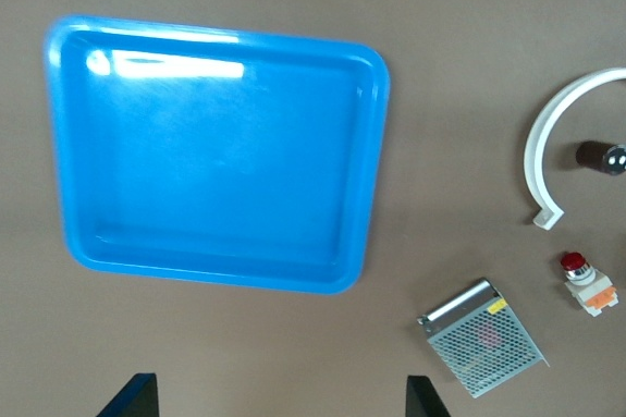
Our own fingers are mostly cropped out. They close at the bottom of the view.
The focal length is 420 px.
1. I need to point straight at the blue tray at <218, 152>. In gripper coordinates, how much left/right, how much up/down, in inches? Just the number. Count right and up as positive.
(-3.5, 5.1)
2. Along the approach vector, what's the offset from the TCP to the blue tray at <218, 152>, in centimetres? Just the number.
30.8
